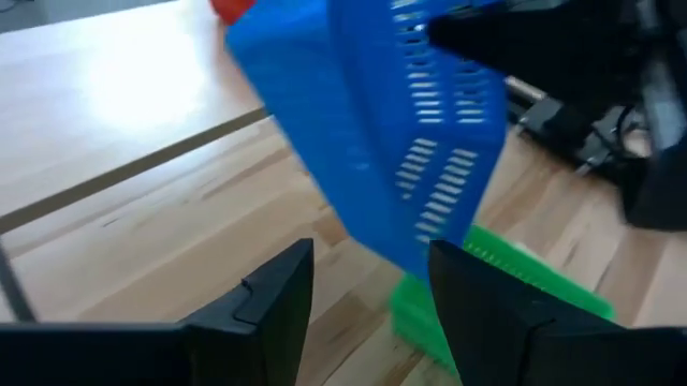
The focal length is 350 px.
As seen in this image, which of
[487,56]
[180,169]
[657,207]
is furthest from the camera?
[180,169]

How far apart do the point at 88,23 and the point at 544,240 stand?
52.2 centimetres

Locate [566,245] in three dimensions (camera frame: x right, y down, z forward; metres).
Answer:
(0.261, 0.058, 0.408)

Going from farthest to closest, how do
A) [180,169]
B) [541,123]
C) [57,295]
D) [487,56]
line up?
[541,123] → [180,169] → [57,295] → [487,56]

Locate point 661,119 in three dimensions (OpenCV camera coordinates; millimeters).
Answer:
(113, -27, 123)

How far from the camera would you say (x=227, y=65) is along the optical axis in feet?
0.974

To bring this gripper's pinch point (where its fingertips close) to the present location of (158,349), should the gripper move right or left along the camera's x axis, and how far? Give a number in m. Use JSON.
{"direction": "left", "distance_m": 0.028}

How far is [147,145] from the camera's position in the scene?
229mm

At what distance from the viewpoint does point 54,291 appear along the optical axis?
0.990 feet

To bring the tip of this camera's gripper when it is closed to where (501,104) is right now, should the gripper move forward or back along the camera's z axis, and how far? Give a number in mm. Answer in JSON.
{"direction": "forward", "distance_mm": 72}

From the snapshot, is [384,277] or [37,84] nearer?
[37,84]

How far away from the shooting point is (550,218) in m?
0.431

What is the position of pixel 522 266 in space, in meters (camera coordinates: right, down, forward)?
(0.158, 0.064, 0.310)

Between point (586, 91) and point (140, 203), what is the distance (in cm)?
39.6

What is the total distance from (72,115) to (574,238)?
1.672 feet

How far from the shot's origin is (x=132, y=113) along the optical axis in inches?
9.68

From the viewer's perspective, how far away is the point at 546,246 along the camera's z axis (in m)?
0.403

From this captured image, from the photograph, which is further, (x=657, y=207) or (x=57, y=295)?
(x=57, y=295)

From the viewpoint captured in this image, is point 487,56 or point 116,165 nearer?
point 487,56

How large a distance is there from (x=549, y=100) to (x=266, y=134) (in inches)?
17.69

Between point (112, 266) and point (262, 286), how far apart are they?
32.5 centimetres

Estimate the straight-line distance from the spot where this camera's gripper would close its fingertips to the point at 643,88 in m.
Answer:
0.119

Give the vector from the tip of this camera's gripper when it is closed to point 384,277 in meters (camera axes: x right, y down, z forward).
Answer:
(0.029, 0.063, 0.242)

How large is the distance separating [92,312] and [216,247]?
0.372 feet

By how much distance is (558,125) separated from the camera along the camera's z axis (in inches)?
20.17

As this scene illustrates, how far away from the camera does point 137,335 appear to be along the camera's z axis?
1.34 inches

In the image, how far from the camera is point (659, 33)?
127 millimetres
